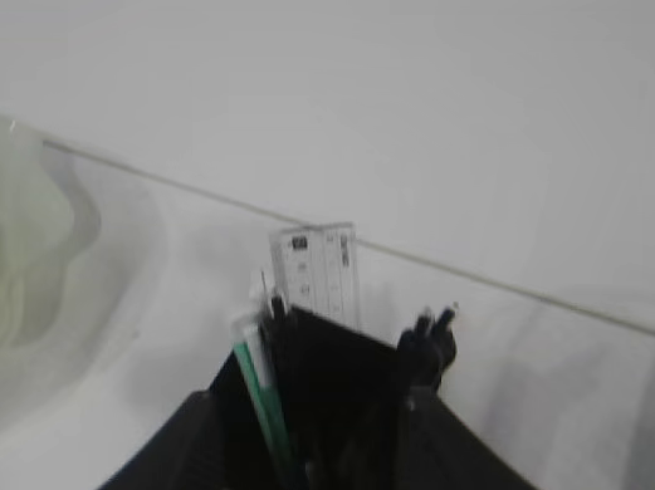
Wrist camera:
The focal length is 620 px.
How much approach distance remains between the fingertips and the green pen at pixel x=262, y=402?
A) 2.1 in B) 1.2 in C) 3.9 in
C) 3.9 in
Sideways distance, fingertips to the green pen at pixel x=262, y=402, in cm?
1.5 cm left
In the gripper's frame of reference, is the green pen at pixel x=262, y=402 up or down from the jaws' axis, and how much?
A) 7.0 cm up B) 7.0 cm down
B) 7.0 cm down
